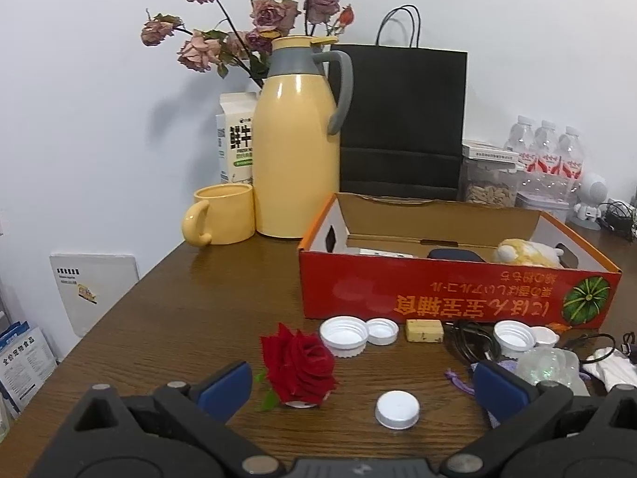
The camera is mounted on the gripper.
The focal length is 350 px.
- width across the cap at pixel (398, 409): 29 mm
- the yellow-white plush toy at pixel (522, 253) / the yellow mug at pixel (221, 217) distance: 410 mm
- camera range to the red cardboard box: 303 mm
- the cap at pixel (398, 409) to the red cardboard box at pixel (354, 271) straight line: 127 mm
